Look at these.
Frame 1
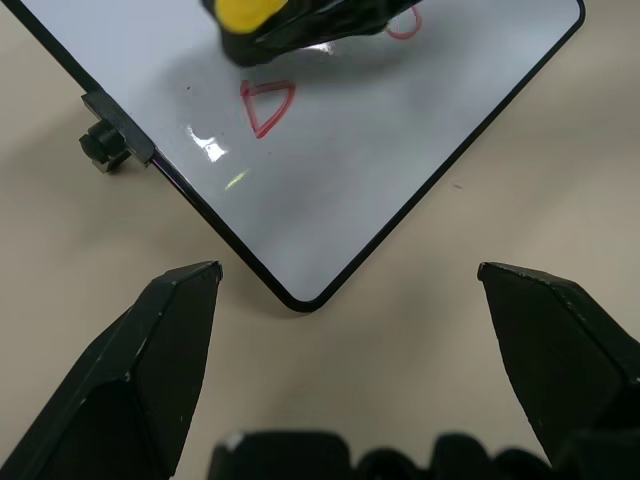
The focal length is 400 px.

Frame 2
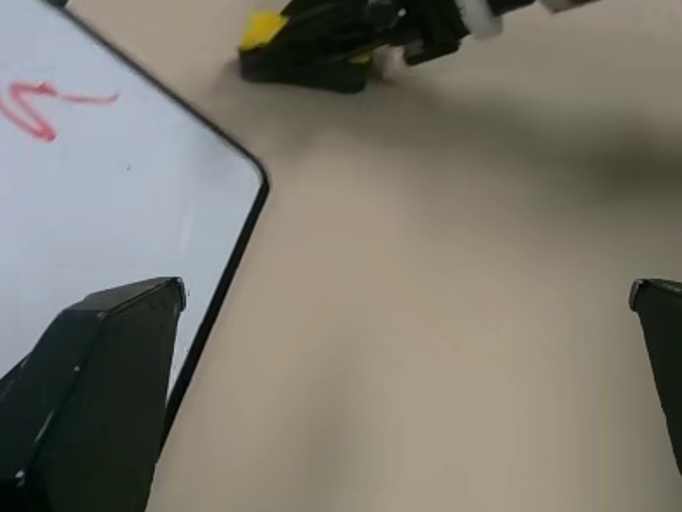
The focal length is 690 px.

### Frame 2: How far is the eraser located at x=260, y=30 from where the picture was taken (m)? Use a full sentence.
The eraser located at x=260, y=30 lies at roughly 0.364 m from the camera.

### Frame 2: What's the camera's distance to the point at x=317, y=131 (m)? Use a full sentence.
Looking through the camera, the point at x=317, y=131 is about 0.338 m away.

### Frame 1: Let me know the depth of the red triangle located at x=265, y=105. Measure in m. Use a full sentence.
From the lens, the red triangle located at x=265, y=105 is about 0.168 m away.

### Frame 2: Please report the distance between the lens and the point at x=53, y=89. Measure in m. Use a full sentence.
Measured from the camera, the point at x=53, y=89 is 0.245 m away.

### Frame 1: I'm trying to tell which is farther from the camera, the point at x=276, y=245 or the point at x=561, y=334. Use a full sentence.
From the camera's viewpoint, the farther of the point at x=276, y=245 and the point at x=561, y=334 is the point at x=276, y=245.

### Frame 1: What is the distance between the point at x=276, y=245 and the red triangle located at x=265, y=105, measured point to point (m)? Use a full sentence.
The estimated distance from the red triangle located at x=265, y=105 to the point at x=276, y=245 is 0.060 m.

